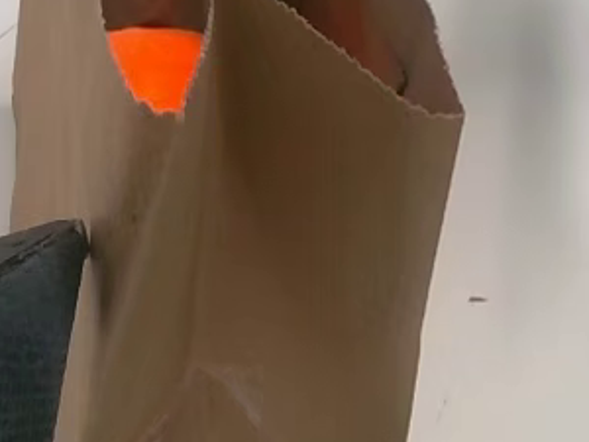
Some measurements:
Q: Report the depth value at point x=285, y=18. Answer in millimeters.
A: 89 millimeters
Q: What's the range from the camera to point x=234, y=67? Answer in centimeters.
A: 9.2 centimeters
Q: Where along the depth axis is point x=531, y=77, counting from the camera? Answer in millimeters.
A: 385 millimeters
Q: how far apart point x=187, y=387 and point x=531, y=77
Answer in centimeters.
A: 30.9 centimeters
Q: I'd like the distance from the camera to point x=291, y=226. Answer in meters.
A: 0.109 meters
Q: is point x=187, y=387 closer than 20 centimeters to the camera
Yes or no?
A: Yes
